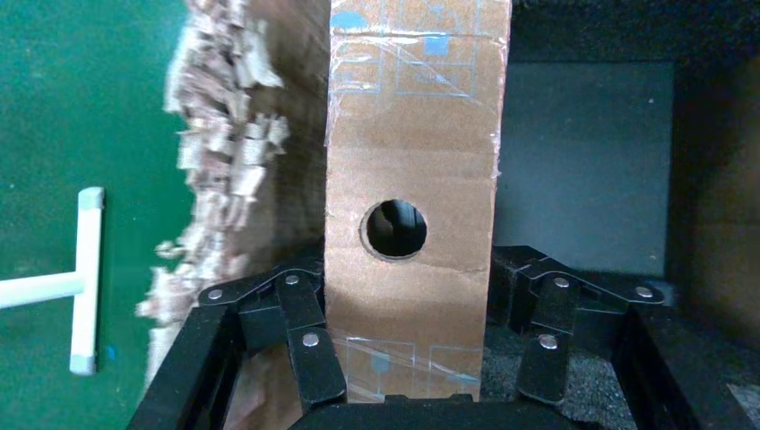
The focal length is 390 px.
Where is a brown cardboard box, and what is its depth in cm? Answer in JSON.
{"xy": [418, 49], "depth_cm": 11.3}
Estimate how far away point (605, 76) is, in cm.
31.1
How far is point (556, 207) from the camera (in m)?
0.326
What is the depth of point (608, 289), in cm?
11.3
